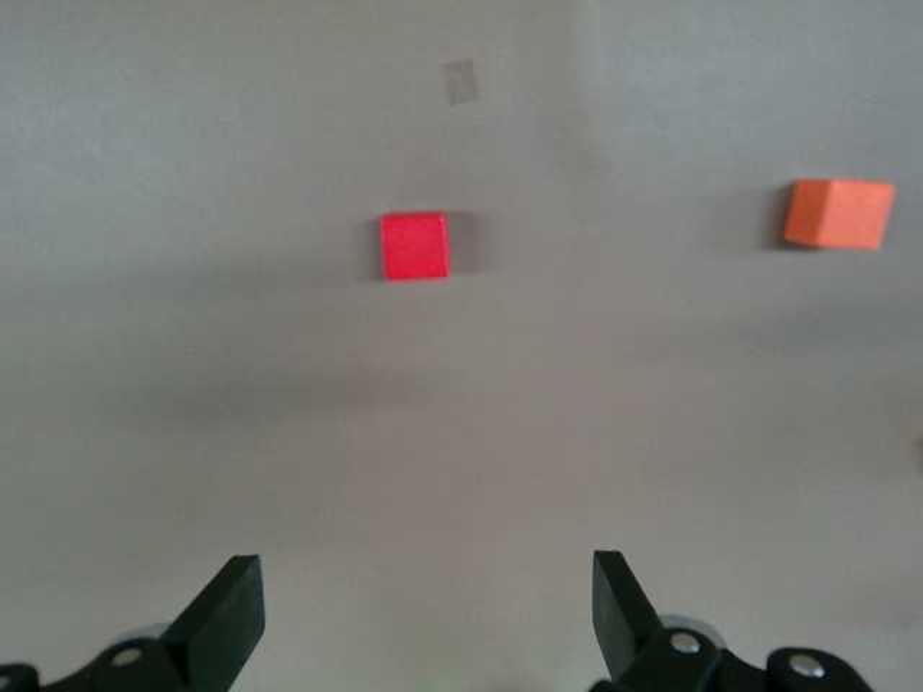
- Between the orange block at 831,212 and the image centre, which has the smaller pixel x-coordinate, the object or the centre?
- The centre.
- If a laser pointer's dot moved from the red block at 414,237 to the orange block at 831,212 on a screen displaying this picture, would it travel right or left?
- Right.
